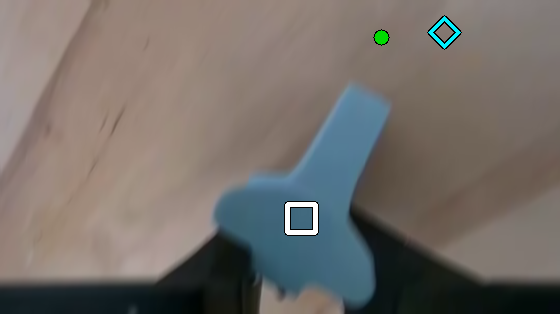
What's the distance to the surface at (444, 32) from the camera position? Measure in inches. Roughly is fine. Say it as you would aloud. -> three inches
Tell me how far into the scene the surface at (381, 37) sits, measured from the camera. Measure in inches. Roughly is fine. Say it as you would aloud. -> four inches
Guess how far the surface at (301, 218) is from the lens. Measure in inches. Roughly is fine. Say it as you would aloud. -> three inches
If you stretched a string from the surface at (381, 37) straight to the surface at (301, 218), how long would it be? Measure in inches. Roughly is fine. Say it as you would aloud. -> two inches
